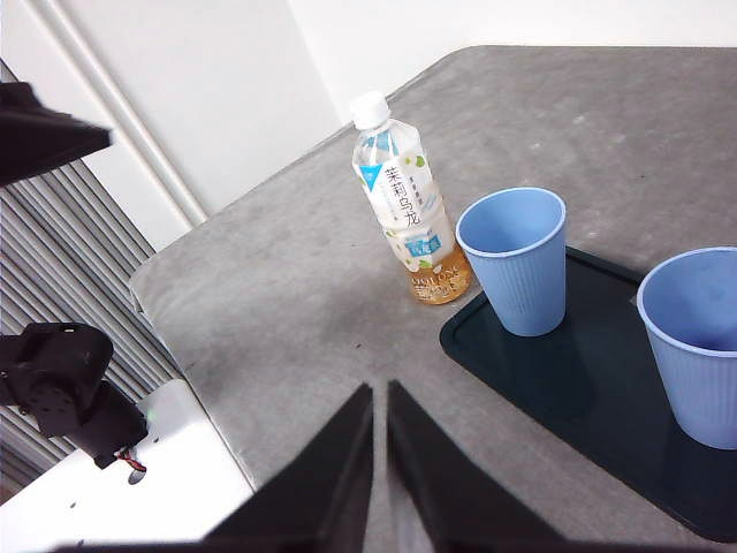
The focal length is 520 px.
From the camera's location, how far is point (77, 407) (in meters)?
0.457

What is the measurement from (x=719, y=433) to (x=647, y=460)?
4.6cm

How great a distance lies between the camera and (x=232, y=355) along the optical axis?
1.889ft

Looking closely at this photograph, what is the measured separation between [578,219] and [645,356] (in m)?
0.187

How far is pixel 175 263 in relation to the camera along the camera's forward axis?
788 millimetres

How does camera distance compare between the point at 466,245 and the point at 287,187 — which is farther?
the point at 287,187

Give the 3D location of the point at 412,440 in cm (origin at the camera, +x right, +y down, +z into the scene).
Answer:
(0.6, 2.9, 9.1)

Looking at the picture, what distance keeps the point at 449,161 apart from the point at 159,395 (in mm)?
467

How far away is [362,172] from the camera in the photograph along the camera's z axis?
1.366 ft

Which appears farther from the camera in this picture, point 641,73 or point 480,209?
point 641,73

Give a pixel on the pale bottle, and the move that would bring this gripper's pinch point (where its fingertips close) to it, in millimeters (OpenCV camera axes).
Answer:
[403, 219], offset (21, -76, 314)

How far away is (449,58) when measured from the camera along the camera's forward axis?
1.004 meters

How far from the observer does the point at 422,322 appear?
50.7cm

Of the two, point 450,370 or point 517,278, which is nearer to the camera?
point 517,278

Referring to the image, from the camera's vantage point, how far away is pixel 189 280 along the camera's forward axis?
2.406ft

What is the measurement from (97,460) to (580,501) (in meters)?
0.442

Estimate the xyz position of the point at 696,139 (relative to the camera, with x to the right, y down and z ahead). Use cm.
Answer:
(34.0, -14.4, 55.8)

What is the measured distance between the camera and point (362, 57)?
122.3cm
